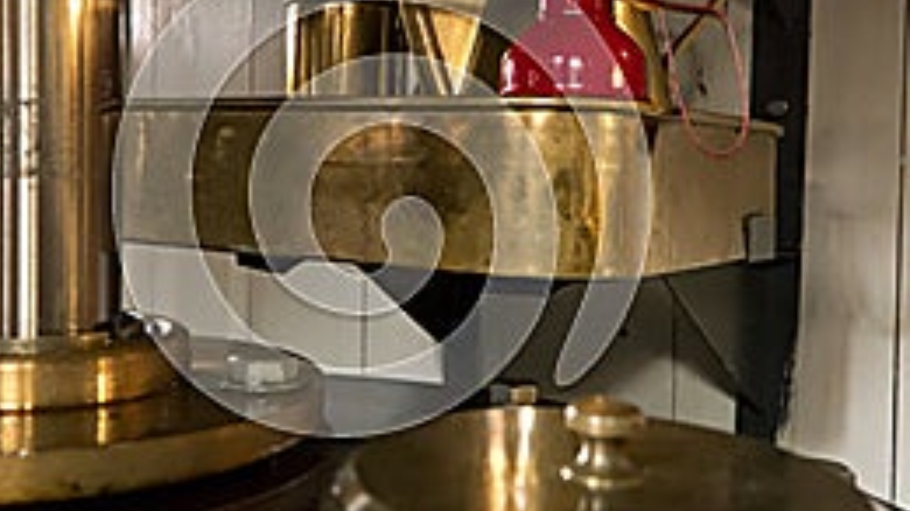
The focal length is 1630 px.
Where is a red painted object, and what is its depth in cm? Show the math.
Pixel: (575, 47)
Edges: (530, 29), (645, 82)
Size in pixels = sqrt((645 - 530)^2 + (82 - 29)^2) = 127 px
Physical size ≈ 8.4 cm
Distance = focal length * physical size / size in pixels = 1630 * 8.4 / 127 = 107.8 cm
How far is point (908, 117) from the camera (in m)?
1.37
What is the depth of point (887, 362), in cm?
138.5
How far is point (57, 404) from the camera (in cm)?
95.4
